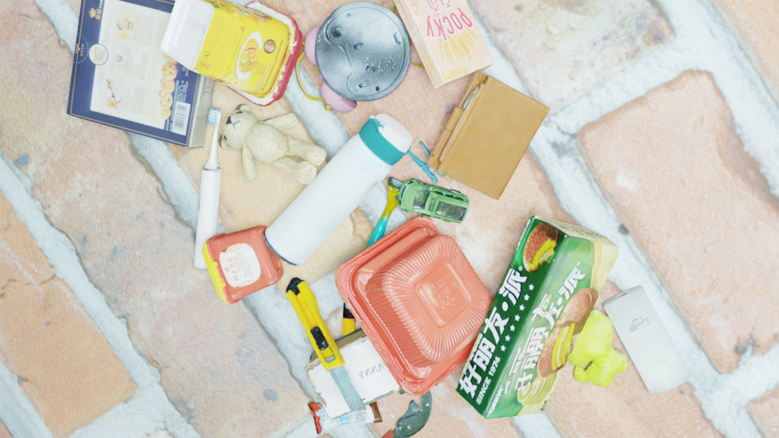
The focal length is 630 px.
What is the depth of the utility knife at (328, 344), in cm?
79.4
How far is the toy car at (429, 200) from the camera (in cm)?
79.0
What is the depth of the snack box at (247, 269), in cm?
82.8
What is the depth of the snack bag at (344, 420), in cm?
86.6
